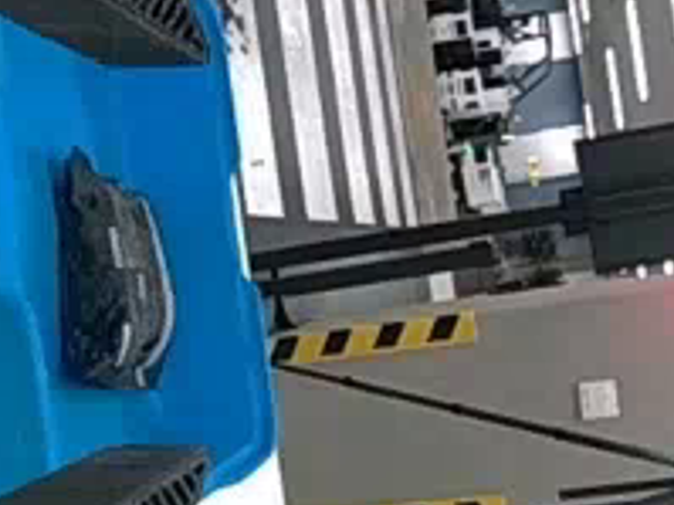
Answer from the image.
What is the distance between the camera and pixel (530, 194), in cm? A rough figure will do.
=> 663
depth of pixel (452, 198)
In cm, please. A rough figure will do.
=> 694
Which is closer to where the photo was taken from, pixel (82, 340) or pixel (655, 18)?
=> pixel (82, 340)
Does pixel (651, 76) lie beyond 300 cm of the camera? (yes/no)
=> yes
